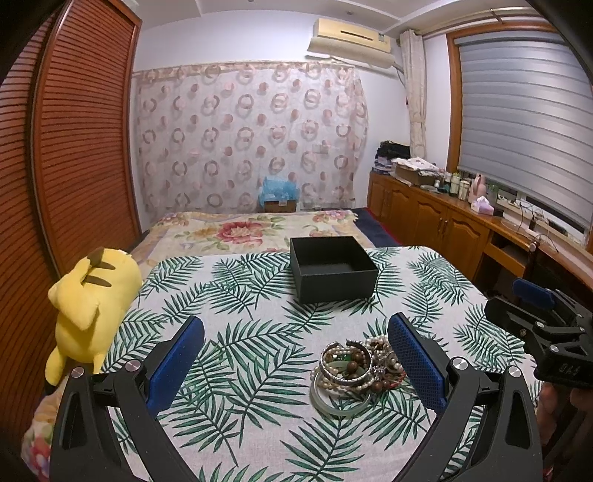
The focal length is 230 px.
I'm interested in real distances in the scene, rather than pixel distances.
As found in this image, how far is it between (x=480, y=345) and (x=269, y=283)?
15.26 inches

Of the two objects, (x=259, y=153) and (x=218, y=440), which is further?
(x=259, y=153)

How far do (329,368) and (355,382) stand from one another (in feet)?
0.116

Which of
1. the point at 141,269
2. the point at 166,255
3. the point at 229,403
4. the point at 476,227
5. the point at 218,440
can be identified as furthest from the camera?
the point at 476,227

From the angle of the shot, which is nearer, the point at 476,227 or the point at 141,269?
the point at 141,269

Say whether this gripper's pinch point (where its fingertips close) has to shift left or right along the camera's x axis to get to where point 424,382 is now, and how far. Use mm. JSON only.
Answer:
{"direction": "right", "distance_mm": 50}

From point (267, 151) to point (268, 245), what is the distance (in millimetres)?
1272

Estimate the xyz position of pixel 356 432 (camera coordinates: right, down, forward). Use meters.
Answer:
(0.063, 0.186, 0.175)

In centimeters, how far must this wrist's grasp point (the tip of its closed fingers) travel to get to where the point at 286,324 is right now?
19.9

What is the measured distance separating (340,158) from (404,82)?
129.0 cm

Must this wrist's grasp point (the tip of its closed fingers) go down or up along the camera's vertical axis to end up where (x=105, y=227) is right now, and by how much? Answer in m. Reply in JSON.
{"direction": "up", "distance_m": 0.155}

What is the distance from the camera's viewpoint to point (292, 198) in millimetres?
2127

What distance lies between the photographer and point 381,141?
2135 millimetres

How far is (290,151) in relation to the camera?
206.1 centimetres

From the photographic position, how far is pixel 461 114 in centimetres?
135.3

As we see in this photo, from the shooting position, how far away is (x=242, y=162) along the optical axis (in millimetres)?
2011

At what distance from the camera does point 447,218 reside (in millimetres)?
1322

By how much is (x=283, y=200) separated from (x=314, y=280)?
6.007ft

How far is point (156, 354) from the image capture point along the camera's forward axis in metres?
0.073

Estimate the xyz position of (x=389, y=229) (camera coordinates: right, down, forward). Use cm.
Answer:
(90.0, -21.9, 206.1)

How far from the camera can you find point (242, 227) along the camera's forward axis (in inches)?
52.85

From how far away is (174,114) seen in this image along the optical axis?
1.621 meters

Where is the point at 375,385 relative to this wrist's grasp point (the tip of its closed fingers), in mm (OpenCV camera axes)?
(87, 111, 79)

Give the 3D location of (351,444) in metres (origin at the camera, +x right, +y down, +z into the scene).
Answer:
(0.055, 0.192, 0.162)

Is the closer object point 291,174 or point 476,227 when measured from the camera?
point 476,227

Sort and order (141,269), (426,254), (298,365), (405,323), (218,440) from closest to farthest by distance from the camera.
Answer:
1. (405,323)
2. (218,440)
3. (298,365)
4. (426,254)
5. (141,269)

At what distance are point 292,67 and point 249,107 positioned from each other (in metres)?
0.588
